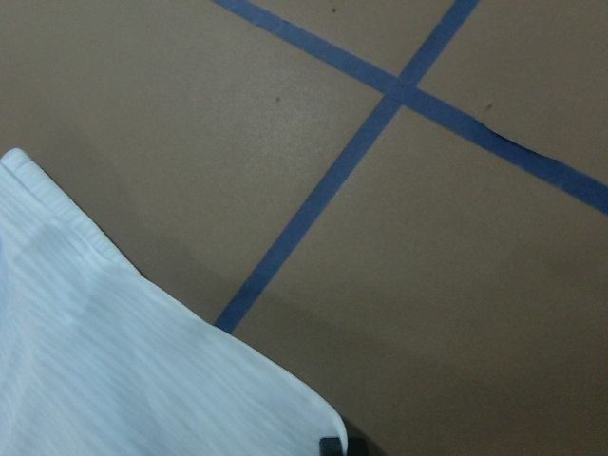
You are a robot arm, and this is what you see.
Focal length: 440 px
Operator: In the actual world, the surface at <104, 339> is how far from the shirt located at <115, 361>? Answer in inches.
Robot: Around 0.5 inches.
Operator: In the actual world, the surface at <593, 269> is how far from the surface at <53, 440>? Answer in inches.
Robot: Around 9.8 inches.
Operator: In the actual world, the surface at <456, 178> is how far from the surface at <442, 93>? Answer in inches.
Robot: Around 1.6 inches.
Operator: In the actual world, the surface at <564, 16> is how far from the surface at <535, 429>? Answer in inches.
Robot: Around 6.6 inches.
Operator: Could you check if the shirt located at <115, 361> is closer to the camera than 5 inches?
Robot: No.
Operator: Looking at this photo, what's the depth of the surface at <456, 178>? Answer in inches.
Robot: Estimated at 7.3 inches.
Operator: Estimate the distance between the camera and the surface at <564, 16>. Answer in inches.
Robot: It's about 7.4 inches away.
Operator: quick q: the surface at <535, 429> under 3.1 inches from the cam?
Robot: No.
